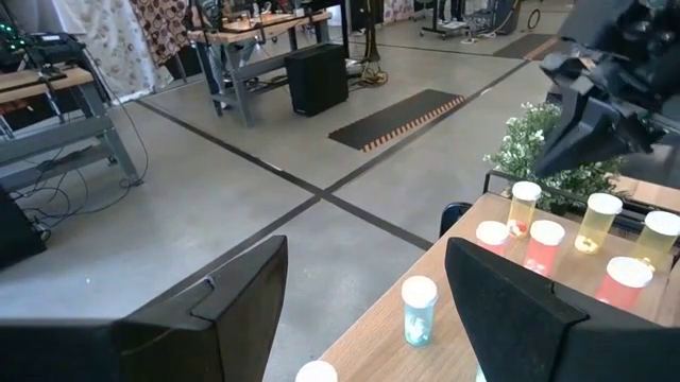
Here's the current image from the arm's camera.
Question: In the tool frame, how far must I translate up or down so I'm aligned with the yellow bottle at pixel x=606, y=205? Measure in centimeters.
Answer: 7.1 centimeters down

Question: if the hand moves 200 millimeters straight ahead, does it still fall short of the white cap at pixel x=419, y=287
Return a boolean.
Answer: false

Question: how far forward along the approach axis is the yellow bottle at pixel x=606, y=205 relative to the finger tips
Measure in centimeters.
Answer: 22.0 centimeters

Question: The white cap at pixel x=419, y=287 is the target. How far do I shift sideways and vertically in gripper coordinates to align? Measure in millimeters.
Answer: 51 millimeters to the right; 109 millimeters down

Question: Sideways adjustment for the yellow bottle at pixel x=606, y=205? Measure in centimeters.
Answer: 25.3 centimeters to the right

